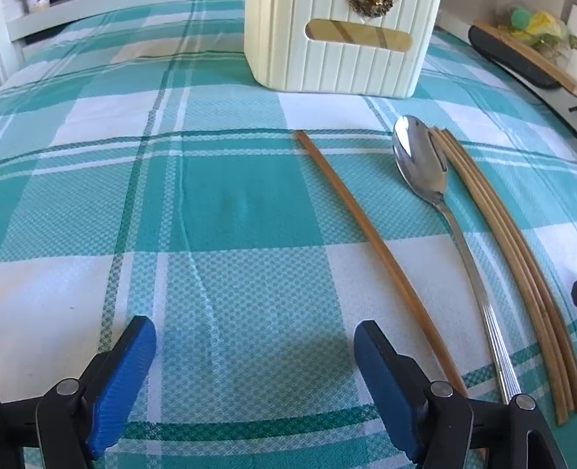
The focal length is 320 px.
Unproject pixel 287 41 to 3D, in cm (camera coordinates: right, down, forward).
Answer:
(0.3, -14.8, 21.2)

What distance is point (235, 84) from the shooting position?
249 millimetres

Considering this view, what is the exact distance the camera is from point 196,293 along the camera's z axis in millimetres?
126

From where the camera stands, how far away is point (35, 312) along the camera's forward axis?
10.5 centimetres

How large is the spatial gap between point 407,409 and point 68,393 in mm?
87

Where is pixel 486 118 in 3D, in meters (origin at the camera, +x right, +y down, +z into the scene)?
(0.227, -0.130, 0.293)

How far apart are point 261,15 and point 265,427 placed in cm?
26.3

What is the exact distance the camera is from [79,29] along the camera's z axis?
0.404m

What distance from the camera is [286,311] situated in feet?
0.415

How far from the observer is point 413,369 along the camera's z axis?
0.269 ft

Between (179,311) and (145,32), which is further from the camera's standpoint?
(145,32)

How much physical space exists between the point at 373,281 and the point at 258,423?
0.079m

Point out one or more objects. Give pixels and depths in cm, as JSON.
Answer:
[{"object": "metal spoon", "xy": [437, 198], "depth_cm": 18.0}, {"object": "cream ribbed utensil holder", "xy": [342, 19], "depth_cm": 20.3}, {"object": "single chopstick", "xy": [383, 254], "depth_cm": 15.0}]

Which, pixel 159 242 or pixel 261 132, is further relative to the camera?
pixel 261 132

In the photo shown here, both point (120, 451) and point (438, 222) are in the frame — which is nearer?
point (120, 451)

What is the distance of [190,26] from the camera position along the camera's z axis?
1.234 ft

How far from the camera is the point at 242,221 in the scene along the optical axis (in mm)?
153

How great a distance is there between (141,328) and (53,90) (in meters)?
0.297
